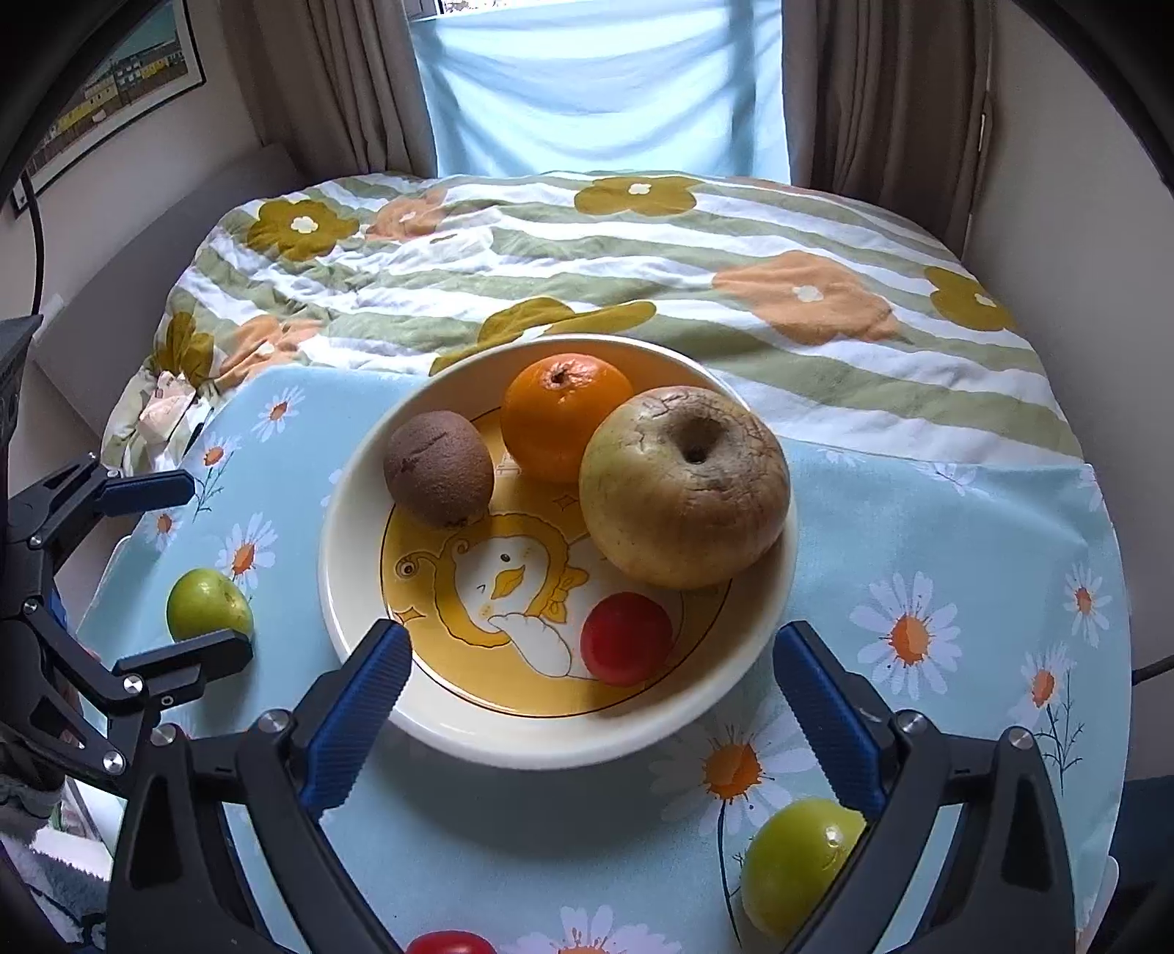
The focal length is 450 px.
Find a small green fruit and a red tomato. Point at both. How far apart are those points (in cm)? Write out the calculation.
Small green fruit: pixel (800, 849), depth ≈ 8.9 cm
Red tomato: pixel (625, 641), depth ≈ 14.4 cm
Gap across the image ≈ 7.2 cm
Depth gap = 14.4 - 8.9 = 5.5 cm
Straight-line distance = √(gap across the image² + depth gap²) = √(7.2² + 5.5²) = 9.1 cm
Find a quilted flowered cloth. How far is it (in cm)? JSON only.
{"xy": [972, 588], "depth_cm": 15.7}
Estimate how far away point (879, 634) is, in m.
0.157
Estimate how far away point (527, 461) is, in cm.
18.9
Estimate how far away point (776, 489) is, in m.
0.132
